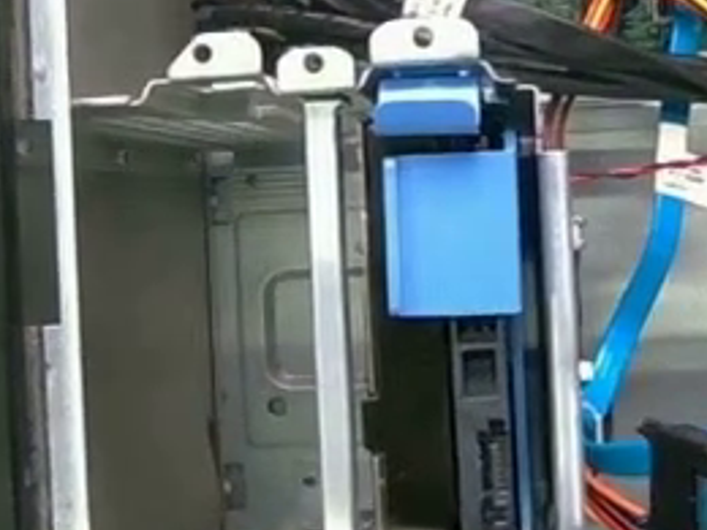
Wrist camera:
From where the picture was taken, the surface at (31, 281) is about 6.7 in away.
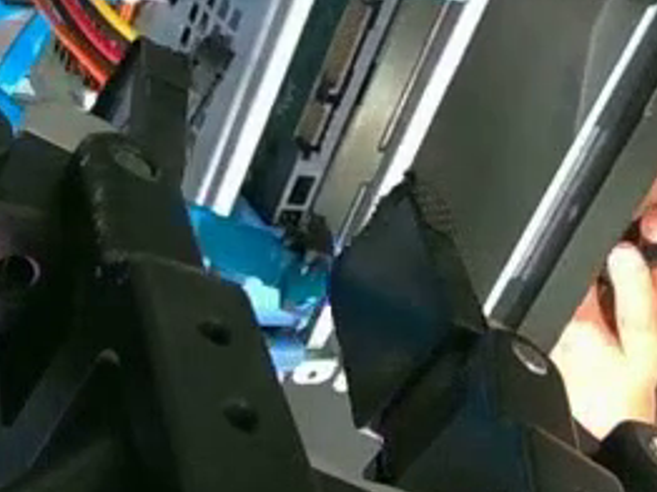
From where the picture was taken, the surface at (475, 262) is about 11.0 in away.
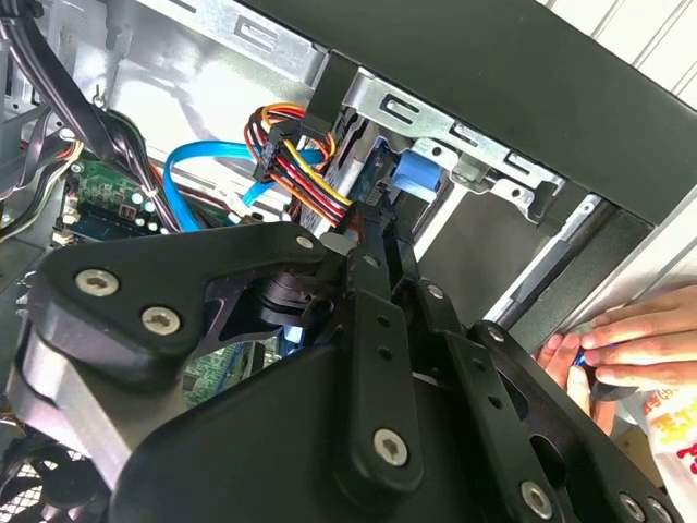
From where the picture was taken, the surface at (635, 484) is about 3.3 in away.
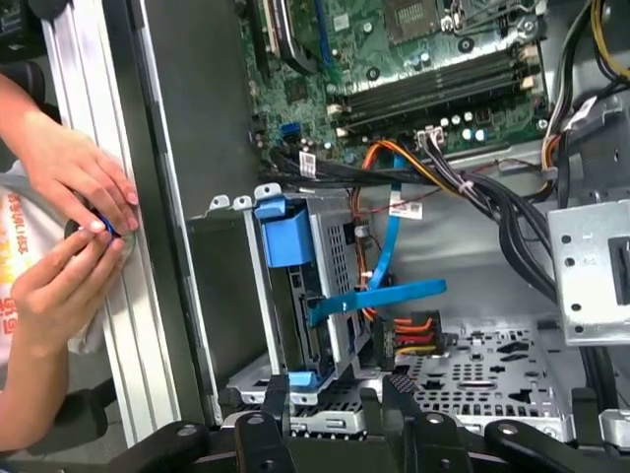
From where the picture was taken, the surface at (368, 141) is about 12.9 in away.
